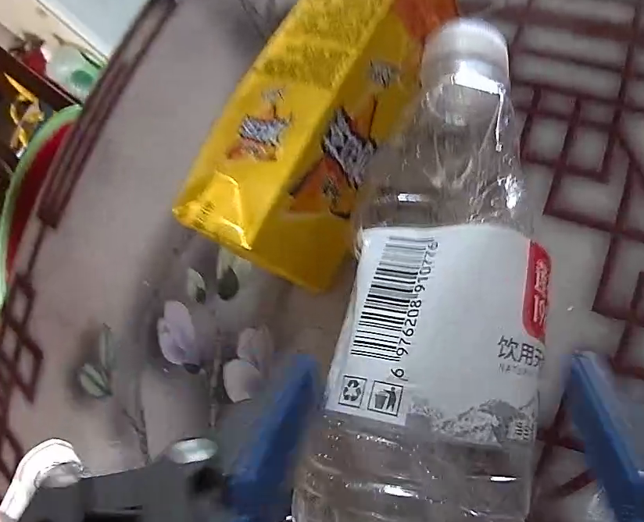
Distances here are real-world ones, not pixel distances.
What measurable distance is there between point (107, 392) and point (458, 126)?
0.213m

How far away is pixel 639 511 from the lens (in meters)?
0.058

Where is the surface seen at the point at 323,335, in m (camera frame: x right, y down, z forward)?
(0.000, 0.028, 0.183)

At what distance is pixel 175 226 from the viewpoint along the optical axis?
0.235 m

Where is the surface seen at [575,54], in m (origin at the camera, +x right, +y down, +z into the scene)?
(0.100, -0.085, 0.164)

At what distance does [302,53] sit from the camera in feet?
0.478

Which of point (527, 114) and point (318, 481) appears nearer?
point (318, 481)

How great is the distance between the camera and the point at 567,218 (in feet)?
0.495

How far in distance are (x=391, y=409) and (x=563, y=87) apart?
0.142m

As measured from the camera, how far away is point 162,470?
0.078 metres

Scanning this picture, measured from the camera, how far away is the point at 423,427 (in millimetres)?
99

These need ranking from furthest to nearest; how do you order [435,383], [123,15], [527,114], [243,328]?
1. [123,15]
2. [243,328]
3. [527,114]
4. [435,383]

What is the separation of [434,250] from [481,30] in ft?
0.300

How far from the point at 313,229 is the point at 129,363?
0.137 m

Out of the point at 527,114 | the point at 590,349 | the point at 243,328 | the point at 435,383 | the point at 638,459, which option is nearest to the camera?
the point at 638,459

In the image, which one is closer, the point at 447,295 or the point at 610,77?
the point at 447,295

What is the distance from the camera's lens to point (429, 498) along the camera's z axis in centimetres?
9.8

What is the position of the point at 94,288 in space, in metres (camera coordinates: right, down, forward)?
(-0.132, 0.017, 0.255)

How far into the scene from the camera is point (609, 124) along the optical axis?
151mm

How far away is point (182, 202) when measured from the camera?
149 mm

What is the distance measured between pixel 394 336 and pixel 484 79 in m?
0.089

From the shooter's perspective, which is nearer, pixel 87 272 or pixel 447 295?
pixel 447 295

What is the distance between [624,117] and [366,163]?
10.0 cm
